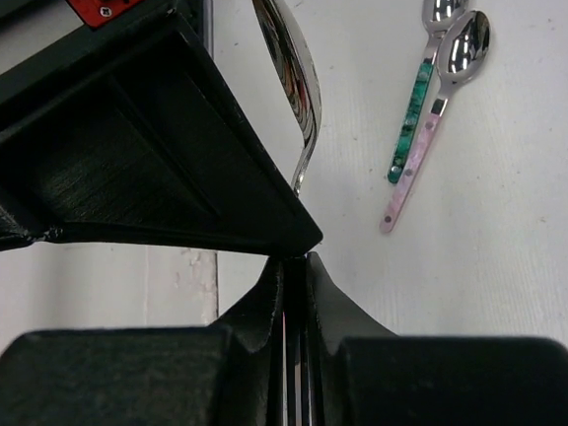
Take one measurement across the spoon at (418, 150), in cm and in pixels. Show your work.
True size ≈ 21.0 cm
Opposite edges: (382, 232), (480, 12)
Size in pixels = sqrt((480 - 382)^2 + (232 - 12)^2) = 241 px
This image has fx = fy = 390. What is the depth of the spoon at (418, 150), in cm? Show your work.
Depth = focal length * true size / size in pixels = 390 * 21.0 / 241 = 34.0 cm
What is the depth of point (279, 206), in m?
0.119
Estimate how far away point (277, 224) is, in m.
0.119
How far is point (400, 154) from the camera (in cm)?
35.7
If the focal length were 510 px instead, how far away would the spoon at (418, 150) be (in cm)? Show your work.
Depth = focal length * true size / size in pixels = 510 * 21.0 / 241 = 44.4 cm
